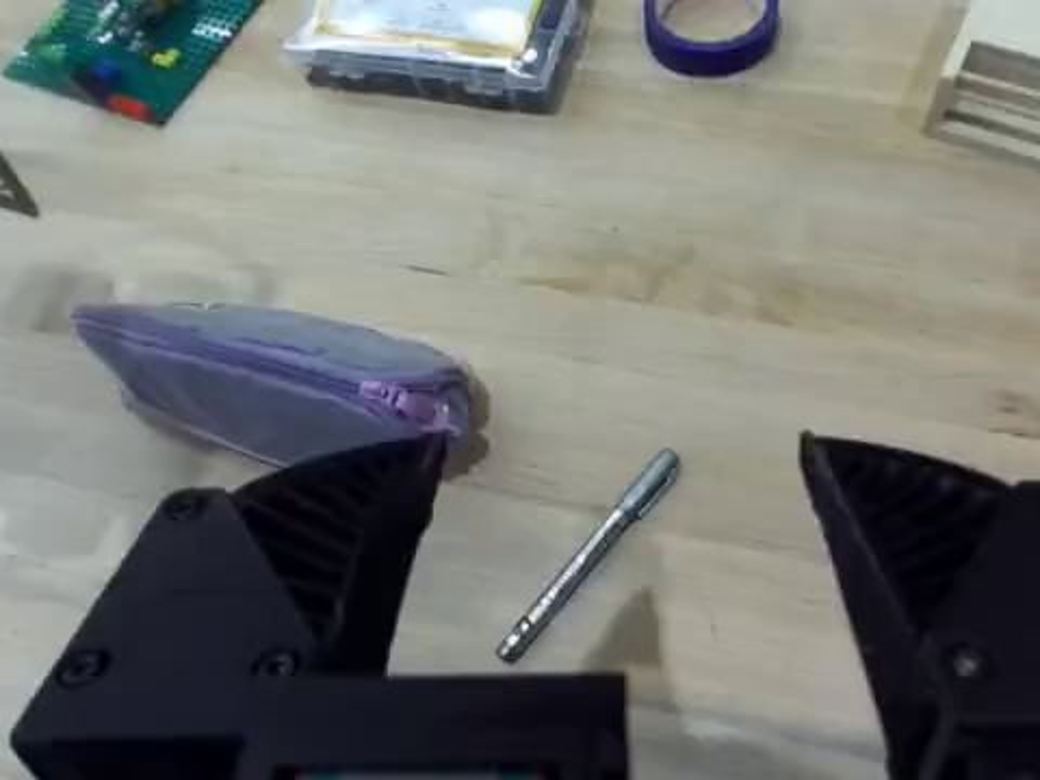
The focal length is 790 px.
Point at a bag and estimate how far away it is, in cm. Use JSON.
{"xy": [291, 386], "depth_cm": 38.9}
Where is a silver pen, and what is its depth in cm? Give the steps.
Position in the image: (657, 477)
Opposite edges: (503, 657), (675, 456)
Apparent size = sqrt((675 - 503)^2 + (657 - 456)^2) = 265 px
True size: about 13.9 cm
Depth = focal length * true size / apparent size = 790 * 13.9 / 265 = 41.4 cm
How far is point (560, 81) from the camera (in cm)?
57.0
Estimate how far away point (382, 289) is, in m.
0.515
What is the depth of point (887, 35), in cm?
56.2
